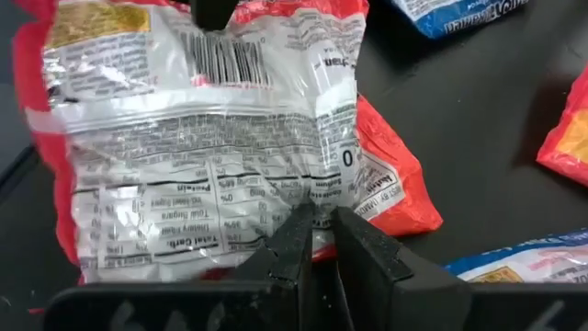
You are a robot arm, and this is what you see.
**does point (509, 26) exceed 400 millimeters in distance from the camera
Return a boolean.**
False

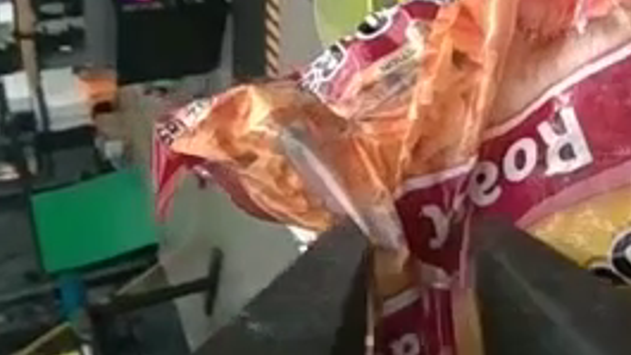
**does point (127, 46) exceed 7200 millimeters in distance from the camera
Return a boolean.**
False

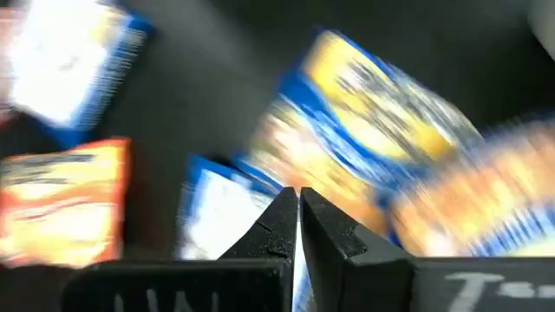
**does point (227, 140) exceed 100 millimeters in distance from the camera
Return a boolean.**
True

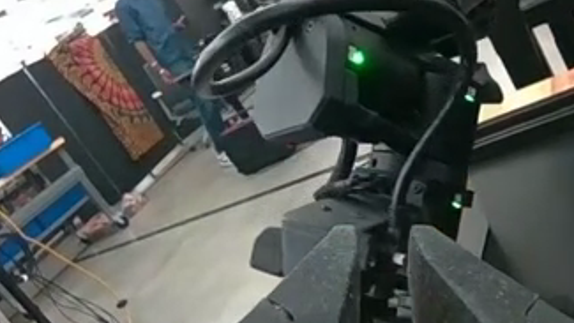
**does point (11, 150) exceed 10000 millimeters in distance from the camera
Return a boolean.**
False

